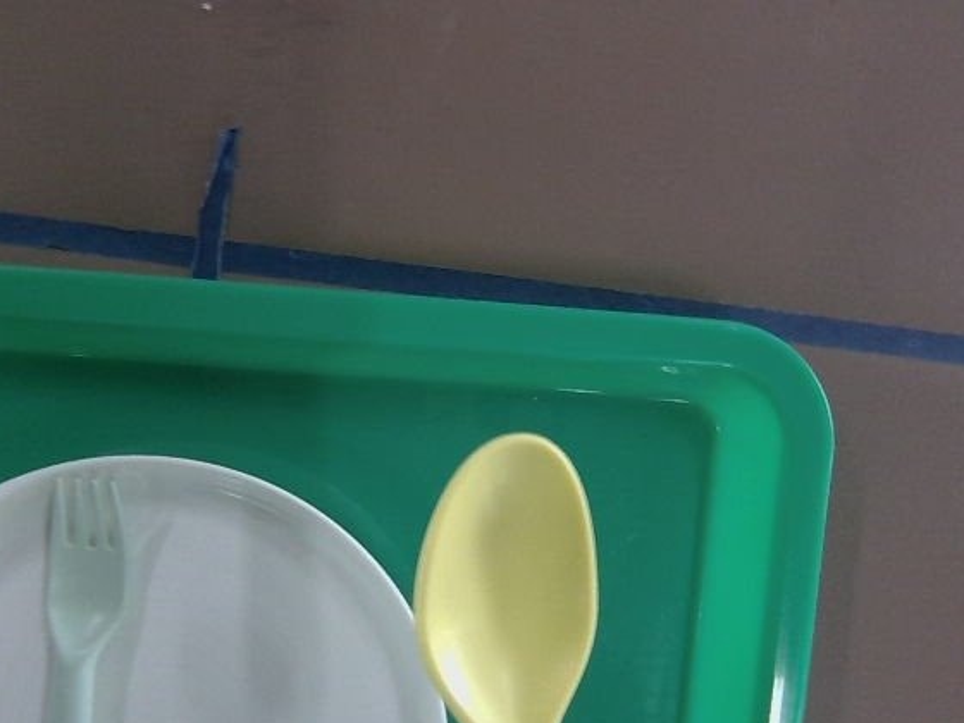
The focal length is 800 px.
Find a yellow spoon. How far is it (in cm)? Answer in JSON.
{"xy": [506, 575], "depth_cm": 15.9}
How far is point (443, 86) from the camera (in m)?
0.26
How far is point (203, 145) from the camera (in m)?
0.25
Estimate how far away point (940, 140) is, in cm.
26.3
